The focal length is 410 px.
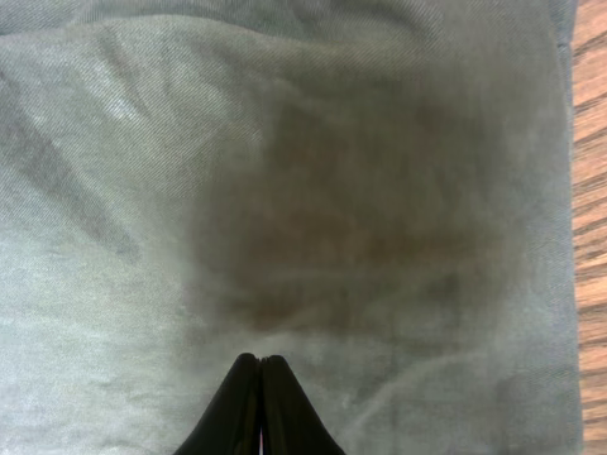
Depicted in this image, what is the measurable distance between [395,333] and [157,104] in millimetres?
91

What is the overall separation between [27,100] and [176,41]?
48mm

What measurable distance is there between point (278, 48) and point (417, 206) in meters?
0.054

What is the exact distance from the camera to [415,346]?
0.119m

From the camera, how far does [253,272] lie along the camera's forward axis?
4.59 inches

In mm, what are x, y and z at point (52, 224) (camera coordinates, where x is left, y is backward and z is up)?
(77, -118, 1)

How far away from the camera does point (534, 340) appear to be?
11.6 centimetres

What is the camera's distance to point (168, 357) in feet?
0.409

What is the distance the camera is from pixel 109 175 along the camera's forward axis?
0.113 meters

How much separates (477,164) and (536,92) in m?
0.021

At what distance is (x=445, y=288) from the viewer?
115 mm

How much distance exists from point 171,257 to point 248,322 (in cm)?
3.0

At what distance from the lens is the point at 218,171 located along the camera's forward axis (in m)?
0.111

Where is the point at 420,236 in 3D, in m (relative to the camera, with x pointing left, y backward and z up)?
(-0.030, -0.112, -0.003)

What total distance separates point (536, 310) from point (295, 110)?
0.270ft

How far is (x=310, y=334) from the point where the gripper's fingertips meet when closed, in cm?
2.8

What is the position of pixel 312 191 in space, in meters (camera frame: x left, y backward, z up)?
(-0.002, -0.111, 0.010)

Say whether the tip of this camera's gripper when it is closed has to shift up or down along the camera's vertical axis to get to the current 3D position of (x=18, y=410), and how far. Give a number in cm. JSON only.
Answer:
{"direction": "down", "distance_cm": 3.0}

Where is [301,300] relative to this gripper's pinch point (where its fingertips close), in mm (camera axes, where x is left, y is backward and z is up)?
(-10, -23, 14)

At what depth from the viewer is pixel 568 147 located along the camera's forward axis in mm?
105

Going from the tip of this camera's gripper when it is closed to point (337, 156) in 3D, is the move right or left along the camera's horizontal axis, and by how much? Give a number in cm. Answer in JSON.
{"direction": "right", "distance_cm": 1.9}

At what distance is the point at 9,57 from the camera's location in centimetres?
10.6
